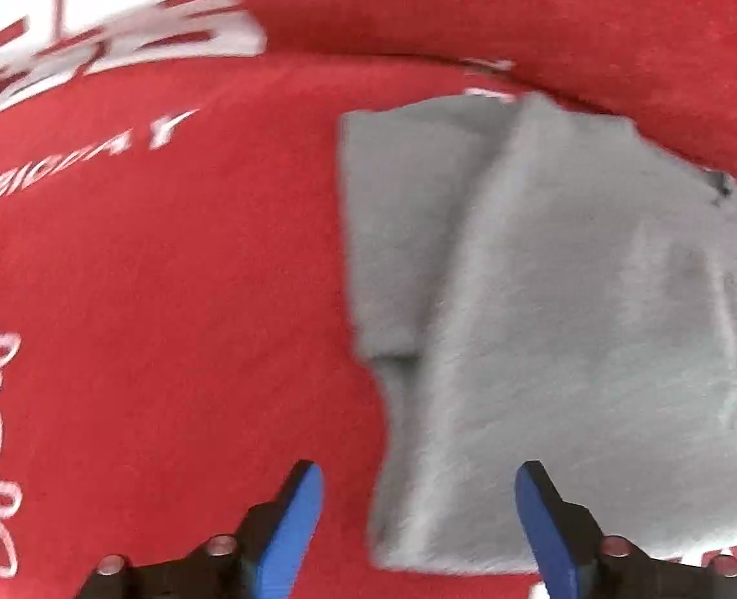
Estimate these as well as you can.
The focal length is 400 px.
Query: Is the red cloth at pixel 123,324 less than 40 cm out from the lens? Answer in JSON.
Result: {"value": true}
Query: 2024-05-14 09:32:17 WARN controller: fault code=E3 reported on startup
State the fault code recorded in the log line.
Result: The recorded fault code is E3.
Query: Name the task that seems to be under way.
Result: Folding or handling cloth
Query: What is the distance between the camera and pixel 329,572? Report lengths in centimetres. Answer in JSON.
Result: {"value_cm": 14.6}
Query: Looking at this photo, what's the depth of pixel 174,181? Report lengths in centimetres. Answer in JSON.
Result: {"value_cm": 20.8}
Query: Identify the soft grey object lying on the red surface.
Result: It is a folded piece of grey fabric, possibly a garment.
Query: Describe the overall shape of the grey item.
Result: It is roughly rectangular, with a folded flap along its left side.
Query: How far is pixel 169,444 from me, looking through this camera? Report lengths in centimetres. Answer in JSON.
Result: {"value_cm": 16.2}
